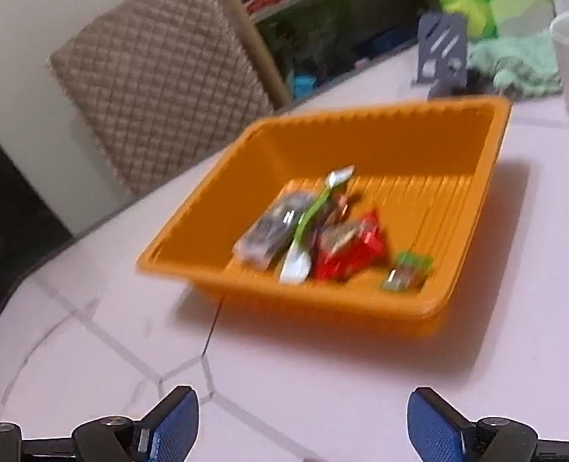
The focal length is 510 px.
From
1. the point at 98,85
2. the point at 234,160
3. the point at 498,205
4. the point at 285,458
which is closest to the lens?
the point at 285,458

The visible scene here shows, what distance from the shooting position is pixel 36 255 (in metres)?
2.71

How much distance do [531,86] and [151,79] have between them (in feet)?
3.10

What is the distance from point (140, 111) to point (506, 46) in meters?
0.94

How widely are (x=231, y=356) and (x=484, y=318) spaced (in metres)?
0.20

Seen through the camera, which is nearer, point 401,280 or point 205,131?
point 401,280

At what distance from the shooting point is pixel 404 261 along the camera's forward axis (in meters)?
0.37

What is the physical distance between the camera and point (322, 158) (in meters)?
0.52

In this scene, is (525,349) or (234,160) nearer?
(525,349)

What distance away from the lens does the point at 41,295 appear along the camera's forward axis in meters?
0.64

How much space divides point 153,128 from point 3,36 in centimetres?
56.0

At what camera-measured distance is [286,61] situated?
1.23 m

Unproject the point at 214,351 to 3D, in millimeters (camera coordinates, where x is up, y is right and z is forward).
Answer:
(-99, -59, 419)

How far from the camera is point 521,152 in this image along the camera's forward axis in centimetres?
43.3

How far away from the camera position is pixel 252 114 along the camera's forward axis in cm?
127.5

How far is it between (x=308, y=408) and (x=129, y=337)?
0.738 ft

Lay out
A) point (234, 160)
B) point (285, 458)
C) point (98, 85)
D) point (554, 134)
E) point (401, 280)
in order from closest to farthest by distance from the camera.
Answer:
1. point (285, 458)
2. point (401, 280)
3. point (554, 134)
4. point (234, 160)
5. point (98, 85)

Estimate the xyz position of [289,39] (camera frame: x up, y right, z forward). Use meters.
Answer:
(0.549, 0.011, 1.410)

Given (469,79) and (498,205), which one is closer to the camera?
(498,205)

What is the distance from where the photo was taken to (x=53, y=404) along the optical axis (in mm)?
462

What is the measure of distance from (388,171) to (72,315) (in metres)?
0.39

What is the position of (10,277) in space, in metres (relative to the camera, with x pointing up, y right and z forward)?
(-0.242, -1.587, 2.687)

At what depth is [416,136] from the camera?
1.444ft
